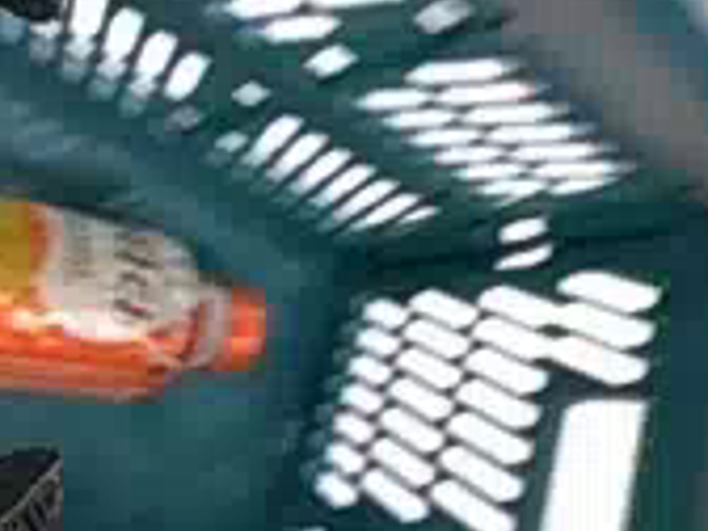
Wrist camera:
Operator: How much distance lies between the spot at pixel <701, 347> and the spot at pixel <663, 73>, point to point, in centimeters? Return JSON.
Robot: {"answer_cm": 9.6}
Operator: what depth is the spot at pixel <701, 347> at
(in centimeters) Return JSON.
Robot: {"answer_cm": 29.6}
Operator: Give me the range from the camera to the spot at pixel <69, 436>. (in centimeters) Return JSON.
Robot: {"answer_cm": 38.0}
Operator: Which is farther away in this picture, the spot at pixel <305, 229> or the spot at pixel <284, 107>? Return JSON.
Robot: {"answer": "spot at pixel <305, 229>"}
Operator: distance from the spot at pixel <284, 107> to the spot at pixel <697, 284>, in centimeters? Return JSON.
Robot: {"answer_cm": 16.2}
